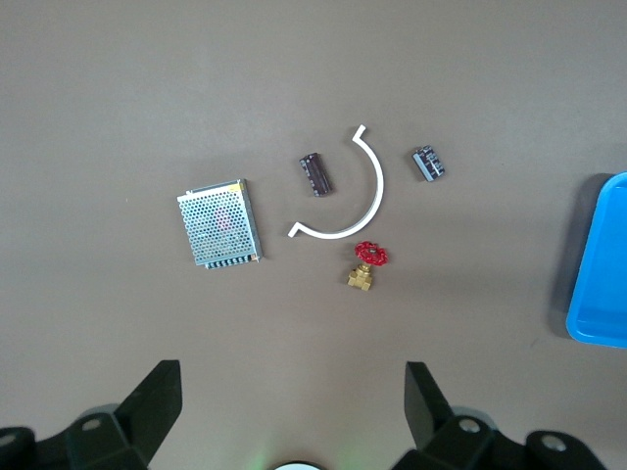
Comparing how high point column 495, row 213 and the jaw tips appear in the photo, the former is higher.
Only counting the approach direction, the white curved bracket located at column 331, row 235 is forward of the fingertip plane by 42.4 cm.
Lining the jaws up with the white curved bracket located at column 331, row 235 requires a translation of 3.3 cm right and 3.1 cm up.
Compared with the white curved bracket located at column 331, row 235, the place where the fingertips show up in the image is lower.
